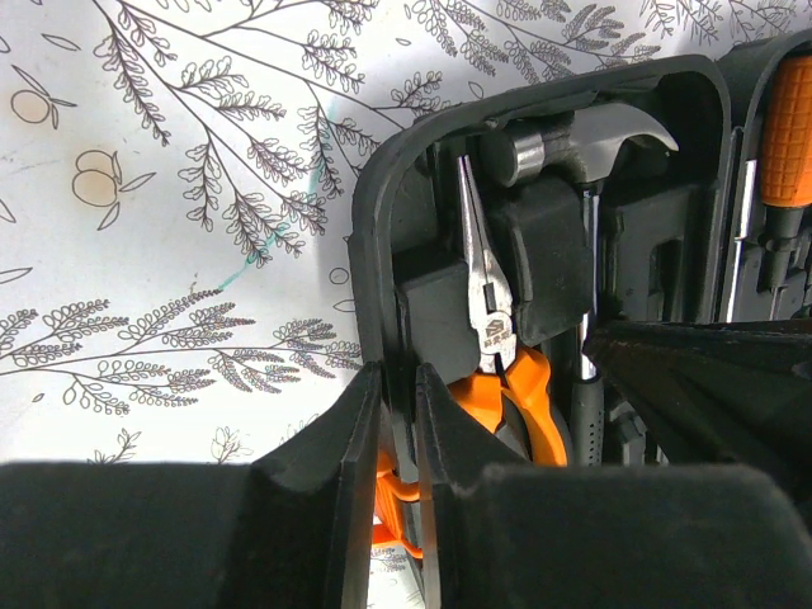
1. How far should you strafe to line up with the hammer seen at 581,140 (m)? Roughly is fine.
0.06 m right.
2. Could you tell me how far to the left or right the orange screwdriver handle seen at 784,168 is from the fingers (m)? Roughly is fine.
0.17 m right.
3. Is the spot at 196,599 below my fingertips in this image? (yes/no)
Yes.
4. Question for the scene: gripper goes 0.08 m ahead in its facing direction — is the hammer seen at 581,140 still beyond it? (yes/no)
No.
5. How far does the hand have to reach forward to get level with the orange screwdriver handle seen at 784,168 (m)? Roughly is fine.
0.10 m.
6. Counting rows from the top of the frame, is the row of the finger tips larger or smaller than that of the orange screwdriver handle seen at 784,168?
Larger.
